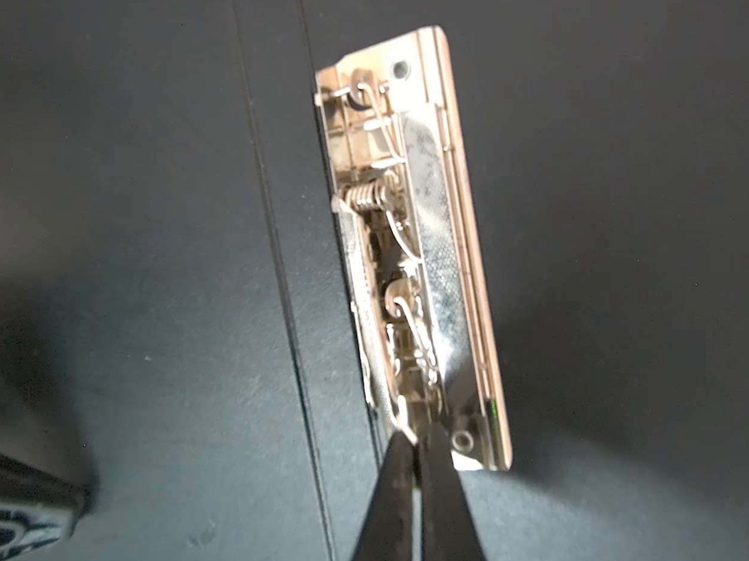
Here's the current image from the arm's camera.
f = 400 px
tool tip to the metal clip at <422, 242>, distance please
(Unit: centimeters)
4.6 centimetres from the fingertips.
